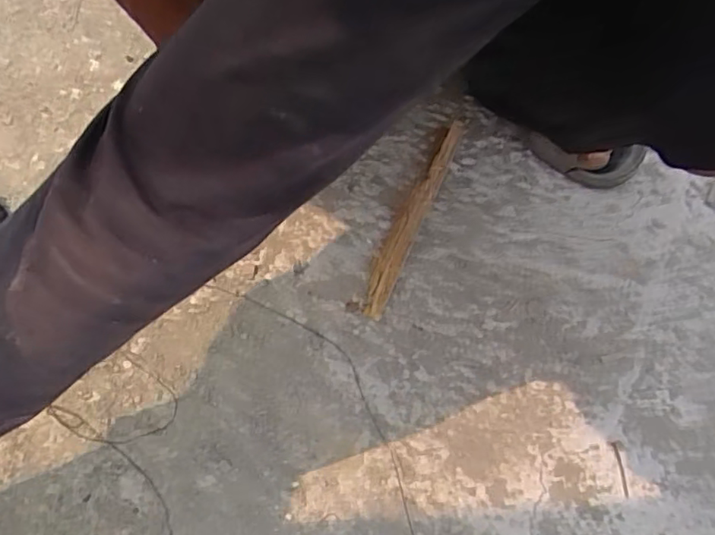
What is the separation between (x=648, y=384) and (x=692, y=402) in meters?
0.033

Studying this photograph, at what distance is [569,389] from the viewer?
0.451 metres

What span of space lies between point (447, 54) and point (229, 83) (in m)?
0.080

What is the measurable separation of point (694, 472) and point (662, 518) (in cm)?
4.7

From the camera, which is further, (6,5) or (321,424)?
(6,5)

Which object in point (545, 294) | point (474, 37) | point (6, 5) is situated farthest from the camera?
point (6, 5)

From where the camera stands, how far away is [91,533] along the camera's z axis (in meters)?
0.373

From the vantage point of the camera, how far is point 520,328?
0.482 meters

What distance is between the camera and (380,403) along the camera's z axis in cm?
43.7

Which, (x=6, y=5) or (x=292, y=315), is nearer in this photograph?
(x=292, y=315)

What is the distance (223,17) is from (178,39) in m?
0.026

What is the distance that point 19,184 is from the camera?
528 millimetres

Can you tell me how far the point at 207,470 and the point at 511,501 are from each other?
0.691 ft

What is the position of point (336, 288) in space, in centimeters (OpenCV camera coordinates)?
(-1.7, 1.8, 48.8)

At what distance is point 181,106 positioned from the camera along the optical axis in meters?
0.212

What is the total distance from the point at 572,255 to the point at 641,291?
65mm

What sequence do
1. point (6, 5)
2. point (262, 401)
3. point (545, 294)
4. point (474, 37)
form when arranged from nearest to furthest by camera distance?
1. point (474, 37)
2. point (262, 401)
3. point (545, 294)
4. point (6, 5)

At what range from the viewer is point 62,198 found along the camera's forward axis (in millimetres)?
237

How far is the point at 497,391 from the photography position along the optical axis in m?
0.448

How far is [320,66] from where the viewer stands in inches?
7.97

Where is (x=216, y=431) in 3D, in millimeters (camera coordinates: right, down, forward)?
(-102, 118, 420)

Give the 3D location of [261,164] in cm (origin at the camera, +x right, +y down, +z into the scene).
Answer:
(-3.7, -4.0, 22.4)

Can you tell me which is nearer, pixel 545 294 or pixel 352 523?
pixel 352 523
